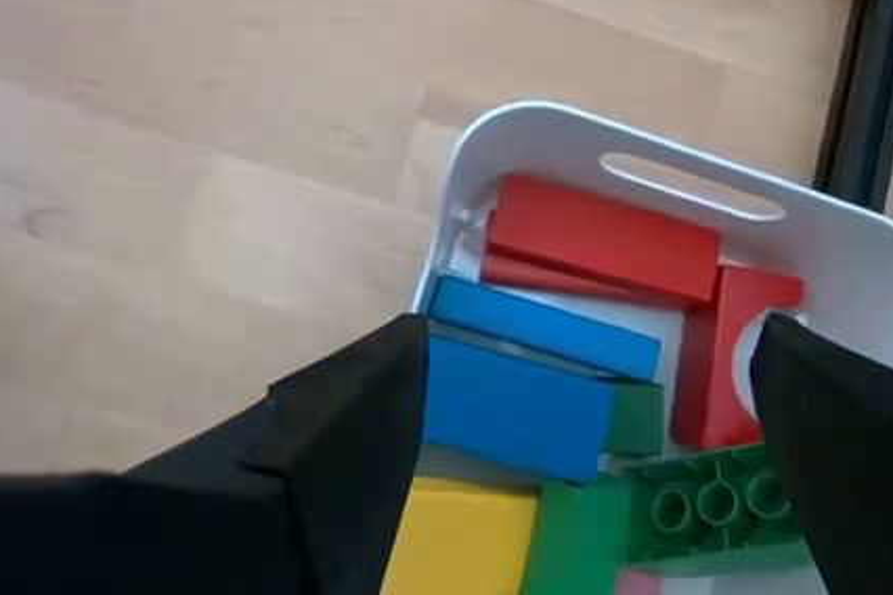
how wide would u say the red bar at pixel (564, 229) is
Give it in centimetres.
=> 2.7 cm
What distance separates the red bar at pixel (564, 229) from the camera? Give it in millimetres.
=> 222 mm
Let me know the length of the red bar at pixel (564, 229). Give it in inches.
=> 3.0 in
